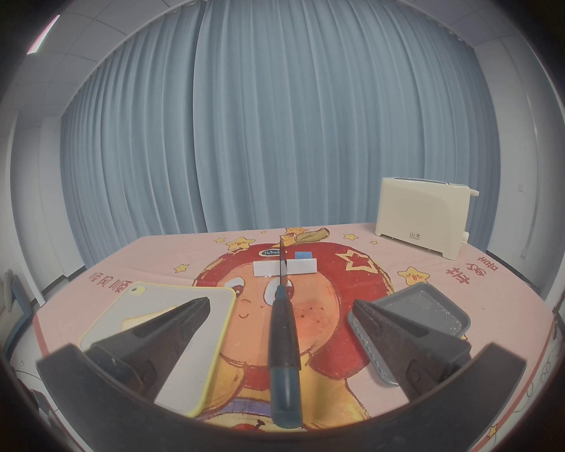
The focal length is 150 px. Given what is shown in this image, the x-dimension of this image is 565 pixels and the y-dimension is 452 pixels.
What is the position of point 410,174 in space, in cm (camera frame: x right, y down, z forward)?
(92.1, -37.1, 86.1)

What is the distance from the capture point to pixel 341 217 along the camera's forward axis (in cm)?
100.1

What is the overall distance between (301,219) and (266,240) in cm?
59.9

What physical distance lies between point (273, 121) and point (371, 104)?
0.66 m

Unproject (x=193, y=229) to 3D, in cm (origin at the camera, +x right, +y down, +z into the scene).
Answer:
(-65.9, 2.4, 103.5)

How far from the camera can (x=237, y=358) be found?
131mm

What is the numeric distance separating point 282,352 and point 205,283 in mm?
220

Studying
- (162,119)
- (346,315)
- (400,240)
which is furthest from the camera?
(162,119)

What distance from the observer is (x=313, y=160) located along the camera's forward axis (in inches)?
34.51

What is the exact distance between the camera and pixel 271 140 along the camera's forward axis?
2.780ft

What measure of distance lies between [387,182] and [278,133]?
28.79 inches

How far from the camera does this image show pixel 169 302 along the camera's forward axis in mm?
205

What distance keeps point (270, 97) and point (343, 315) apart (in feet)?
3.56

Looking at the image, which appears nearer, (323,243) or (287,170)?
(323,243)

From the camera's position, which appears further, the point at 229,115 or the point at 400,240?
the point at 229,115

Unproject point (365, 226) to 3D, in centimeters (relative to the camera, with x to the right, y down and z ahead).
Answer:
(27.0, 0.1, 46.3)

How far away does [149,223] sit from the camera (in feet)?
3.50

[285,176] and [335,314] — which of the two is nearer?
[335,314]

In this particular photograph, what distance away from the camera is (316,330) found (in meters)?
0.16

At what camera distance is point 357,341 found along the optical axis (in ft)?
0.45

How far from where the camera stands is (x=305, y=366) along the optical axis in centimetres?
12.0

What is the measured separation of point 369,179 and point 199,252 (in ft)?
3.50

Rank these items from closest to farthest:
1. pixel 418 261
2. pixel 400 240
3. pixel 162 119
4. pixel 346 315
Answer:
1. pixel 346 315
2. pixel 418 261
3. pixel 400 240
4. pixel 162 119
